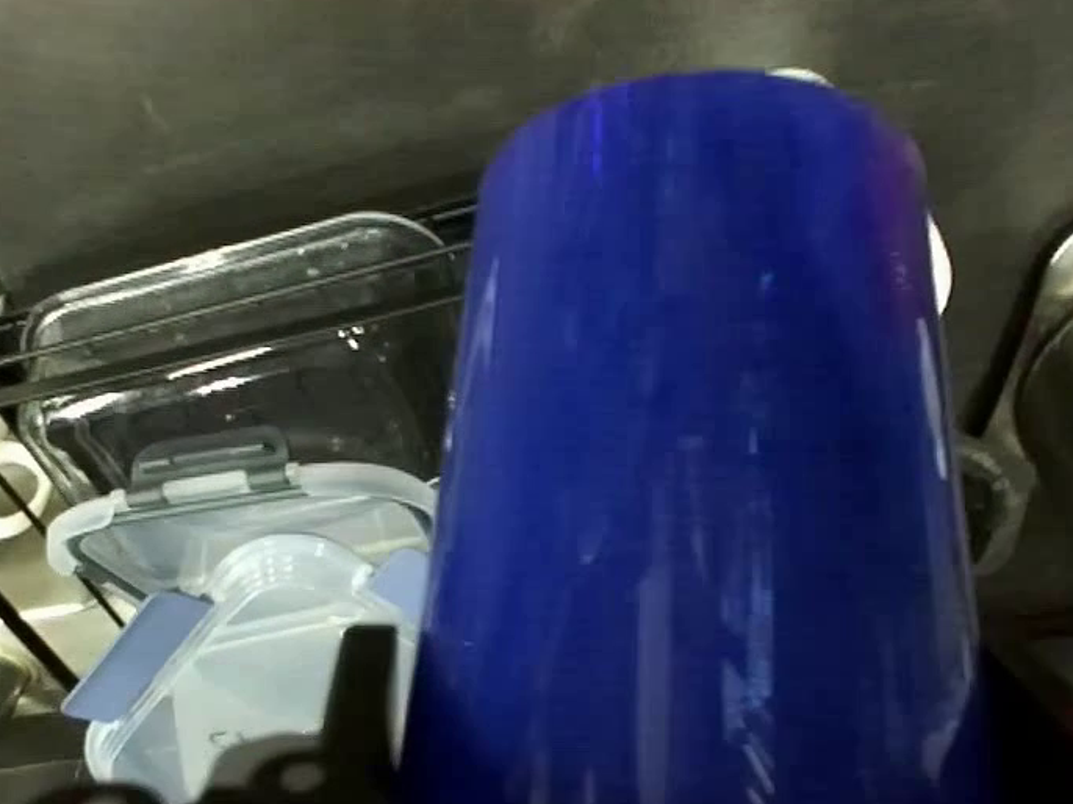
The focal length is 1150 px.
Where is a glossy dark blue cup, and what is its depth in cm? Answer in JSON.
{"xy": [696, 742], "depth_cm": 11.7}
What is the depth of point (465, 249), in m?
0.434
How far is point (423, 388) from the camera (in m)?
0.427
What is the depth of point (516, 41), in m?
0.433
